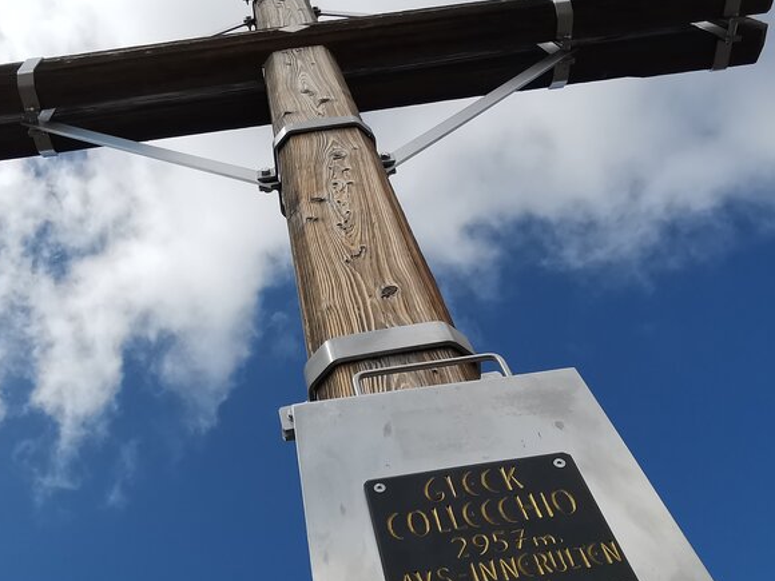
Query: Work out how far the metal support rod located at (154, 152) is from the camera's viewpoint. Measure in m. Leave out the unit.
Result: 1.908
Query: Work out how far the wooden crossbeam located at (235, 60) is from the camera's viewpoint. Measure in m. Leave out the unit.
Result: 2.095
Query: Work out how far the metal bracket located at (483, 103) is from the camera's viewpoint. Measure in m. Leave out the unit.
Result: 1.957
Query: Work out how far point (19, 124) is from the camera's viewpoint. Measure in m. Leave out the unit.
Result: 2.130
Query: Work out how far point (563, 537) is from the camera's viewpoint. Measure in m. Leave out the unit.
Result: 1.025
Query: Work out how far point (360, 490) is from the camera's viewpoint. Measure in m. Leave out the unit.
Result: 1.056
